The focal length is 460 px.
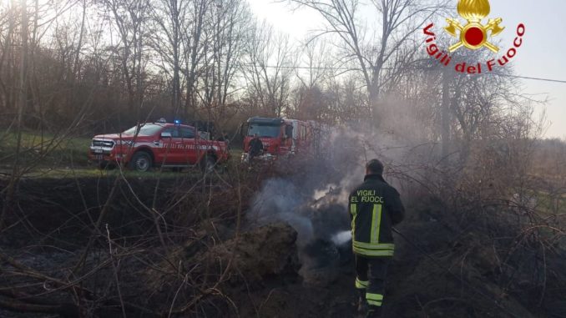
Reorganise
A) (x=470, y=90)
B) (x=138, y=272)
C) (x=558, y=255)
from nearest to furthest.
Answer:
(x=138, y=272) → (x=558, y=255) → (x=470, y=90)

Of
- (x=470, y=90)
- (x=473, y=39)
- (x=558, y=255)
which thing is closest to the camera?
(x=558, y=255)

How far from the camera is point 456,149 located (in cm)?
1082

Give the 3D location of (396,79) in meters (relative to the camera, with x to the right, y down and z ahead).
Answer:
(4.91, -3.45, 19.86)

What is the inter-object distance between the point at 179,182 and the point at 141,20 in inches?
131

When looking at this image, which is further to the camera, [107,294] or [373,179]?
[373,179]

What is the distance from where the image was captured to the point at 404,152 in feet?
32.0

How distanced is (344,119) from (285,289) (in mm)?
7566

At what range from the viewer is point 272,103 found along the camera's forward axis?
16.2 m

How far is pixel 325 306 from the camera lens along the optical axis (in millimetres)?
5812

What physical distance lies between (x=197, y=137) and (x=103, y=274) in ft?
6.29

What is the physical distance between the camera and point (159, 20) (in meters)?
13.1

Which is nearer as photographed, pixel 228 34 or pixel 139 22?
pixel 139 22

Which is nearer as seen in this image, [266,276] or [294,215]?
[266,276]

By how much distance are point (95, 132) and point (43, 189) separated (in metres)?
2.93

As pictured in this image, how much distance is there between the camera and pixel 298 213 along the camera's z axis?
7.96 meters

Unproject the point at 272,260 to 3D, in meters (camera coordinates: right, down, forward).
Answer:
(-0.14, 1.35, 6.07)

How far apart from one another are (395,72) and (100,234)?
62.8 ft

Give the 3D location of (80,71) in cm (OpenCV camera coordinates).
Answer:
(-265, -115, 599)

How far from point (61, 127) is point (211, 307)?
2773 mm

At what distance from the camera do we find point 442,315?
538 centimetres

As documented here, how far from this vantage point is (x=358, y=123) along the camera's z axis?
12.6 m

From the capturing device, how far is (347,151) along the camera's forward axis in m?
10.4
